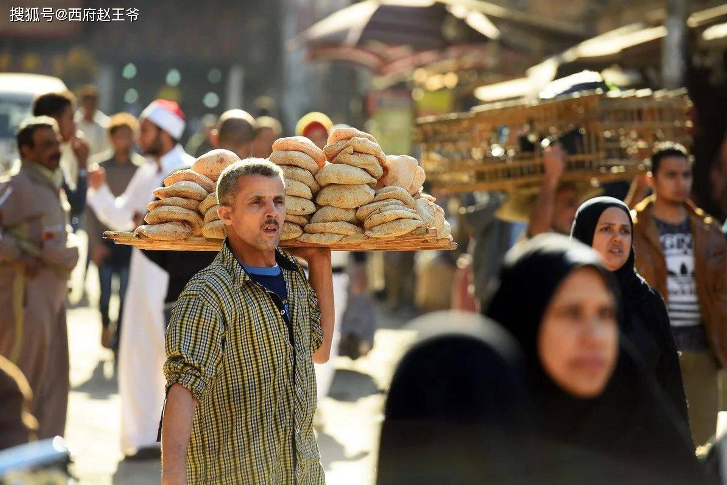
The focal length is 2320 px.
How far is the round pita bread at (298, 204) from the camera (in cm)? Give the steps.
Edges: (285, 204), (315, 208)
Physical size ≈ 10.8 cm
Size in the image = √((315 − 285)² + (208 − 204)²) = 30 px
Distance from the camera = focal length × physical size / size in the image = 2320 × 10.8 / 30 = 835.2 cm
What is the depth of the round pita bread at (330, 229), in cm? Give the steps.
Edges: (304, 227), (363, 230)
Physical size ≈ 20.1 cm
Size in the image = √((363 − 304)² + (230 − 227)²) = 59 px
Distance from the camera = focal length × physical size / size in the image = 2320 × 20.1 / 59 = 790.4 cm
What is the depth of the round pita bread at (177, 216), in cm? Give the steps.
Edges: (148, 212), (203, 224)
Physical size ≈ 19.6 cm
Size in the image = √((203 − 148)² + (224 − 212)²) = 56 px
Distance from the camera = focal length × physical size / size in the image = 2320 × 19.6 / 56 = 812.0 cm
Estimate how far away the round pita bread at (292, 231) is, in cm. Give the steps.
Edges: (281, 231), (303, 231)
Physical size ≈ 7.7 cm
Size in the image = 303 − 281 = 22 px
Distance from the camera = focal length × physical size / size in the image = 2320 × 7.7 / 22 = 812.0 cm
